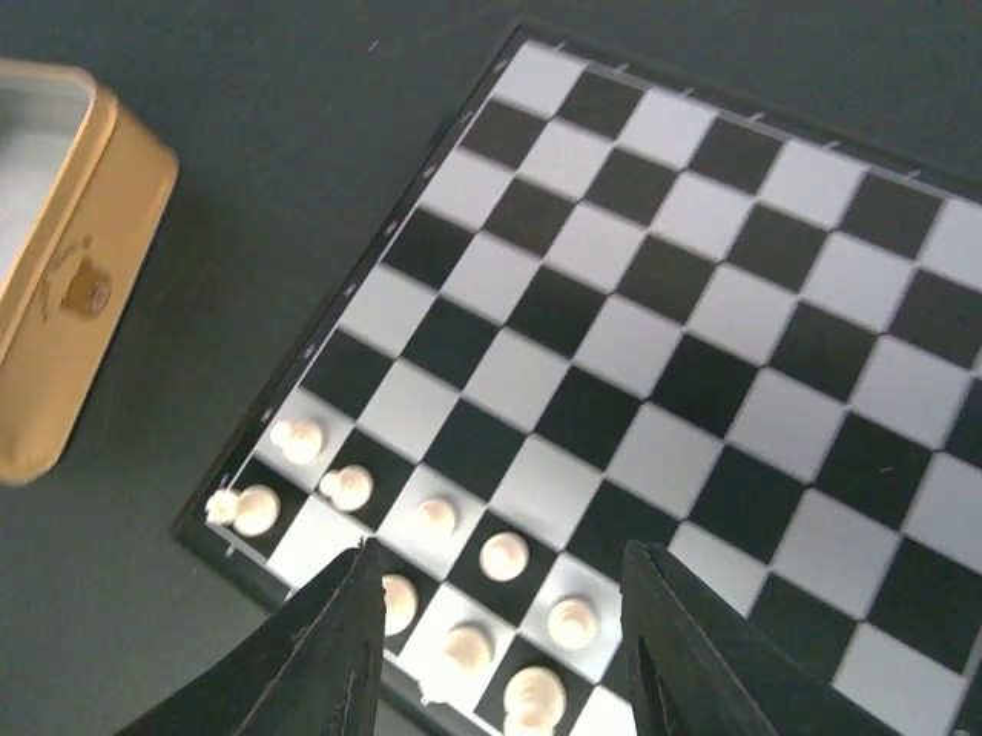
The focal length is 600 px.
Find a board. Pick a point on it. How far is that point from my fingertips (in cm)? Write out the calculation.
Where the fingertips would meet: at (502, 578), depth ≈ 9.6 cm
Board: at (660, 322), depth ≈ 23.2 cm
Forward = object depth - fingertip depth = 23.2 - 9.6 = 13.6 cm
Right of the fingertips ≈ 6.5 cm
Down from the fingertips ≈ -5.1 cm
Straight-line distance = √(forward² + right² + down²) = √(13.6² + 6.5² + (-5.1)²) = 15.9 cm
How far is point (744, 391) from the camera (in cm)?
22.0
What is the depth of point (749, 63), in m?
0.275
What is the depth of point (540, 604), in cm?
21.1
